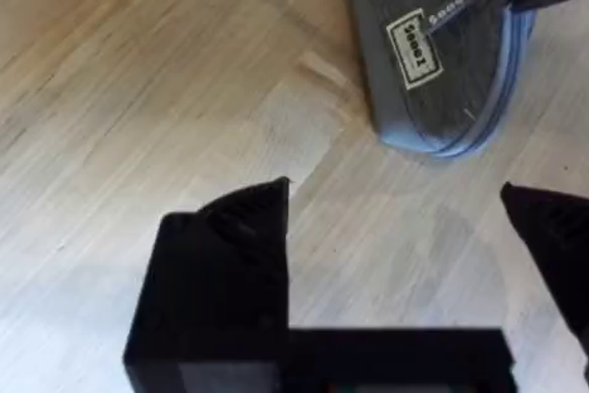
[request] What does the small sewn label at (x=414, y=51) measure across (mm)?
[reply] around 18 mm
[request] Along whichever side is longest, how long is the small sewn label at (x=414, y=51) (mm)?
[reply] around 38 mm
